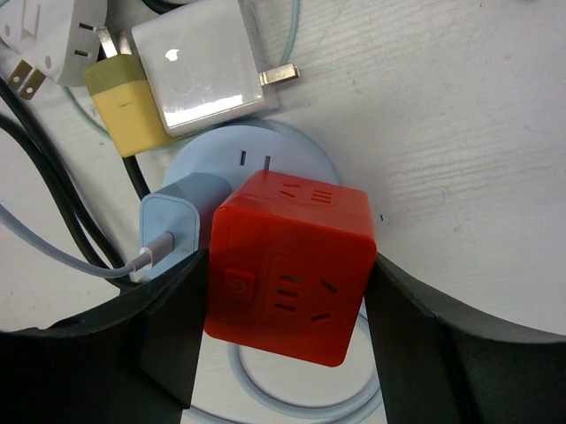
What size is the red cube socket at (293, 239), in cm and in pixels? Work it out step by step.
Actual span ≈ 7.7 cm
Endpoints: (266, 350), (308, 180)
Apparent span = √((308 - 266)² + (350 - 180)²) = 175 px
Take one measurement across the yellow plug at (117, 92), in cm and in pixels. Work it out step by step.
Actual span ≈ 2.8 cm
Endpoints: (94, 103), (147, 79)
Apparent span = √((147 - 94)² + (103 - 79)²) = 58 px
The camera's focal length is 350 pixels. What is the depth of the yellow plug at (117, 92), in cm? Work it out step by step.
Depth = focal length · actual span / apparent span = 350 · 2.8 / 58 = 16.9 cm
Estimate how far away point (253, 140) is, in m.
0.17
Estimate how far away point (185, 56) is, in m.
0.16
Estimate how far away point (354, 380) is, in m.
0.25
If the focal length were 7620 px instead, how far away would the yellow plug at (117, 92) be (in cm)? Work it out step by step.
Depth = focal length · actual span / apparent span = 7620 · 2.8 / 58 = 367.9 cm
